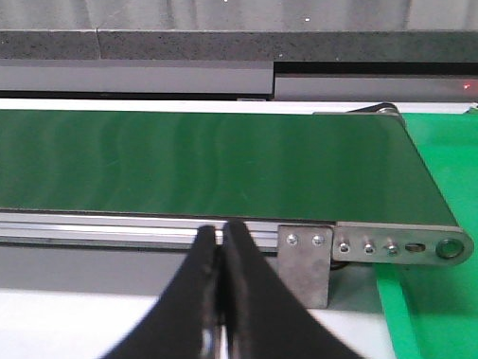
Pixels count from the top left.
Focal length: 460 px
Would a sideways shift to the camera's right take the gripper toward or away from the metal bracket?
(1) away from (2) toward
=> 2
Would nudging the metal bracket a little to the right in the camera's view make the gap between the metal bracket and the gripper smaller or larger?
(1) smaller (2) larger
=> 2
